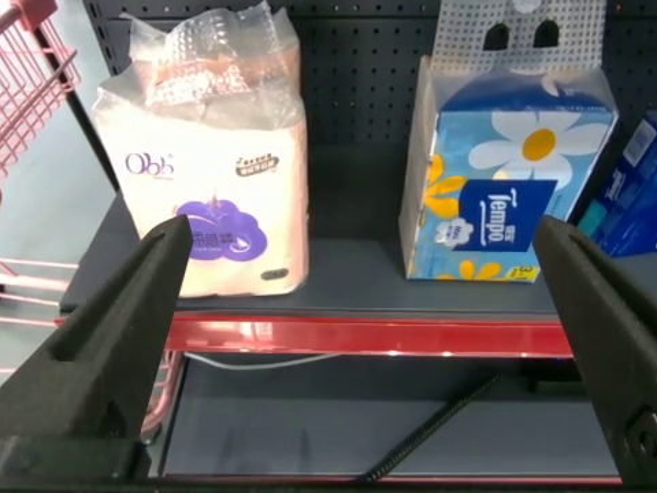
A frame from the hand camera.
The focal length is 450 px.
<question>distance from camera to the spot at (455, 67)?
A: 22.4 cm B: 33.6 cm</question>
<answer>B</answer>
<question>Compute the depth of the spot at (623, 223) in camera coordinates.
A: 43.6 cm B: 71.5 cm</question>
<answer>A</answer>
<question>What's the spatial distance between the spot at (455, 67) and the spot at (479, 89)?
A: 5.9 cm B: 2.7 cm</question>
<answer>B</answer>
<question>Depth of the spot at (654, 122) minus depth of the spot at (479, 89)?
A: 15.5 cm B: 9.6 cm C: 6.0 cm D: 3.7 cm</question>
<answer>C</answer>
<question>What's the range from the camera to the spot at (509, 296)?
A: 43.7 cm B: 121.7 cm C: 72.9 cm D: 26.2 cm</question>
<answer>A</answer>
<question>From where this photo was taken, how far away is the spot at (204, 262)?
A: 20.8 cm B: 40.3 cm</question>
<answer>B</answer>
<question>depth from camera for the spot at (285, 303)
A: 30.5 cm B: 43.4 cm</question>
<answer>B</answer>
